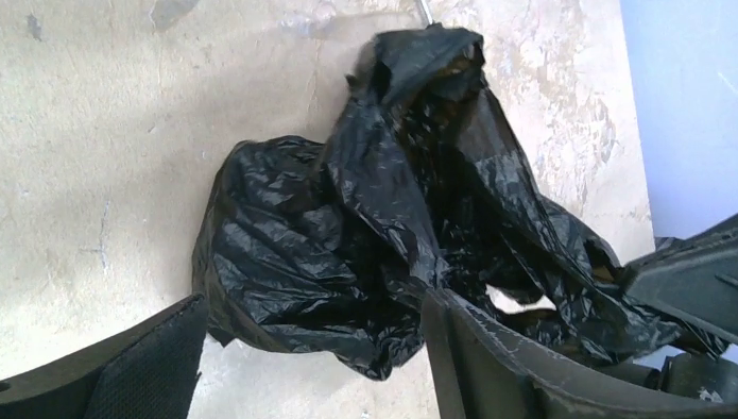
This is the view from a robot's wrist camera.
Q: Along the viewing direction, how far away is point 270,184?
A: It's about 22.8 cm away.
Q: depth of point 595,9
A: It's 54.5 cm away.
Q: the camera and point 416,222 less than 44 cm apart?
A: yes
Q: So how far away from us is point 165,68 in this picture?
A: The camera is 23.2 cm from point 165,68.
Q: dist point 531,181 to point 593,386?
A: I get 16.0 cm.
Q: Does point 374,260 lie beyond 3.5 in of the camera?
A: yes
